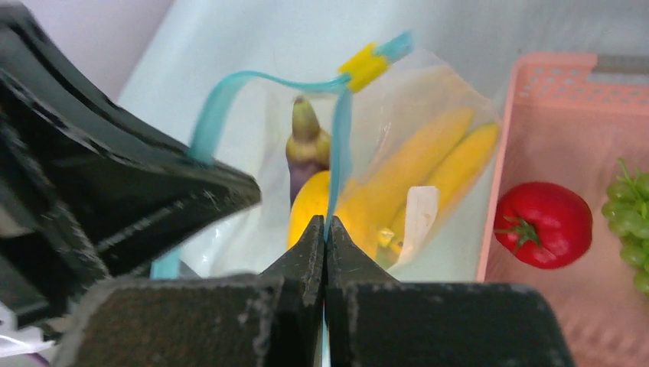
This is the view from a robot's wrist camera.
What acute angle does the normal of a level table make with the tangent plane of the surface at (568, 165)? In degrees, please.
90 deg
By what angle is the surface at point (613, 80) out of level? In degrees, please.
86 deg
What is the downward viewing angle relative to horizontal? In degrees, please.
70 deg
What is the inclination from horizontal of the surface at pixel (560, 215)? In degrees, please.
7 deg
